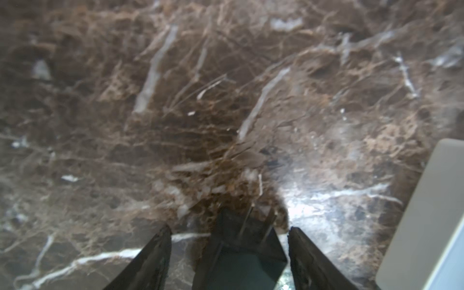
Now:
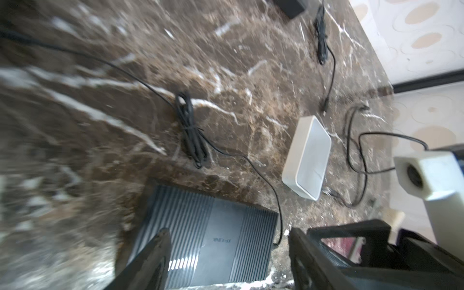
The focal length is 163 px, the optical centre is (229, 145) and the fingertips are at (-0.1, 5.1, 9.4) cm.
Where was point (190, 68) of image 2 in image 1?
[124, 204]
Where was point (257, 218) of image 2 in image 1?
out of view
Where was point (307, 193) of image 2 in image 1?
out of view
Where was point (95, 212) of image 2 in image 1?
out of view
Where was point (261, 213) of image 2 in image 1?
out of view
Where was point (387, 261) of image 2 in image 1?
out of view
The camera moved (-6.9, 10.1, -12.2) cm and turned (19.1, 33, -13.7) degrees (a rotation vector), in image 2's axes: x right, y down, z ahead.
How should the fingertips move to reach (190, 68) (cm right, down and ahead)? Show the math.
Match in image 1: (124, 204)
Lens distortion: small
Without the rotation = (124, 204) rotated by (-19.1, -33, 13.7) degrees = (-322, 325)
Parallax in x = -322 − 190 = -512 px
Pixels from centre = -322 − 229 = -551 px
Depth = (focal length × move right − pixels from centre × move ahead) / parallax = (163 × (-6.9) − (-551) × (-12.2)) / (-512) = (-1124.7 − 6722.2) / (-512) = -7846.9 / (-512) = 15.3 cm
Right of the camera ≈ -3.7 cm
Down from the camera ≈ -6.8 cm
Offset = (right, down, depth) − fingertips = (-3.7, -6.8, 15.3) − (-0.1, 5.1, 9.4) = (-3.6, -11.9, 5.9) cm
Between the fingers? no
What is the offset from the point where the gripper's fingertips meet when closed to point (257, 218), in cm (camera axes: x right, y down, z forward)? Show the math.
Match in image 1: out of view, so can't triangulate
Estimated depth ≈ 16.8 cm
Right of the camera ≈ 2.9 cm
Down from the camera ≈ 7.1 cm
Offset = (right, down, depth) − fingertips = (2.9, 7.1, 16.8) − (-0.1, 5.1, 9.4) = (3.0, 2.0, 7.4) cm
Between the fingers? no
